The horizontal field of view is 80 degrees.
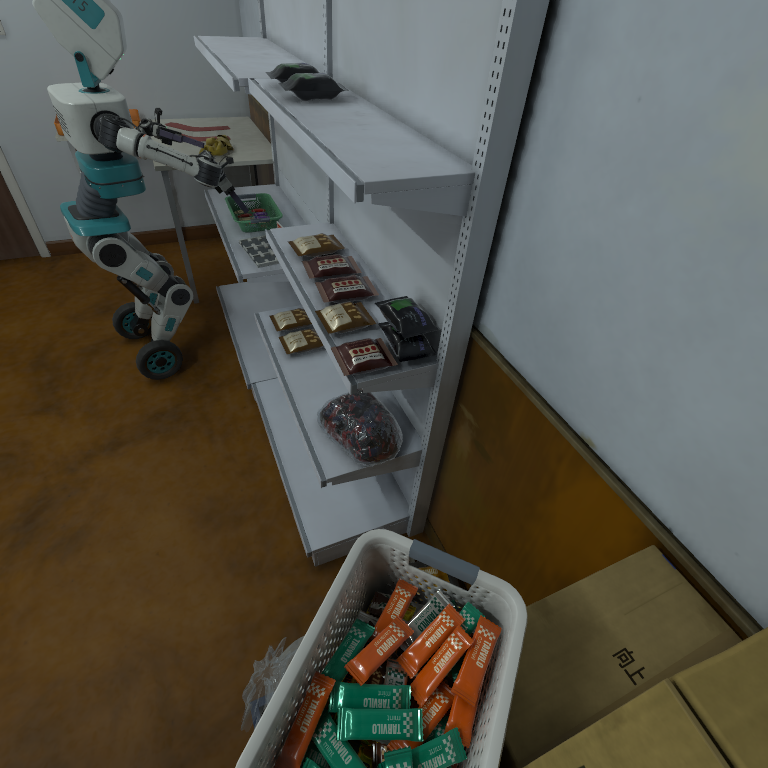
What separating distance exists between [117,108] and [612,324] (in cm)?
178.9

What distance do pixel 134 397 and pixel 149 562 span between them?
88.6 centimetres

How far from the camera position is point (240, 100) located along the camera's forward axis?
2.962 m

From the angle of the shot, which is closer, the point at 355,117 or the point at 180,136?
the point at 355,117

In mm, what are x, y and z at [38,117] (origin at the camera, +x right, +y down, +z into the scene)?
(-1982, -1529, 2622)

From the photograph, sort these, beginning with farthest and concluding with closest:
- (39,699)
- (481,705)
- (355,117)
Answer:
(39,699), (355,117), (481,705)

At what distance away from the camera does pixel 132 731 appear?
1259mm

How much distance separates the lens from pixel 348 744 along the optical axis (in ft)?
1.496

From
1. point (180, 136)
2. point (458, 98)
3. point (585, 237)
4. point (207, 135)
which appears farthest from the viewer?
point (207, 135)

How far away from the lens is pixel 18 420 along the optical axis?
2034mm

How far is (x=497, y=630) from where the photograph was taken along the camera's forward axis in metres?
0.525

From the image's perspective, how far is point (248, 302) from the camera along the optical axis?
262.3 centimetres

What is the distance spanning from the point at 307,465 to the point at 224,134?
82.47 inches

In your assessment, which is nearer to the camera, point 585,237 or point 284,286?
point 585,237

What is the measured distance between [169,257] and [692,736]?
3543mm

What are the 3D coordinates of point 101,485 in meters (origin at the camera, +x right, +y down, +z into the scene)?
(-1.125, 0.404, 1.819)

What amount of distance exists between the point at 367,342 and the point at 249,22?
8.031ft

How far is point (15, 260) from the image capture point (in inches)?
118.95

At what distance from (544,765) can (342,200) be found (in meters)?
1.593

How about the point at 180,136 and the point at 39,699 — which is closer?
the point at 39,699

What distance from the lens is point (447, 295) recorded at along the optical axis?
1097 mm

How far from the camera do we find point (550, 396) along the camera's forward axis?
37.01 inches

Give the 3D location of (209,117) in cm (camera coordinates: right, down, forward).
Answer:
(-112.8, -172.2, 295.3)
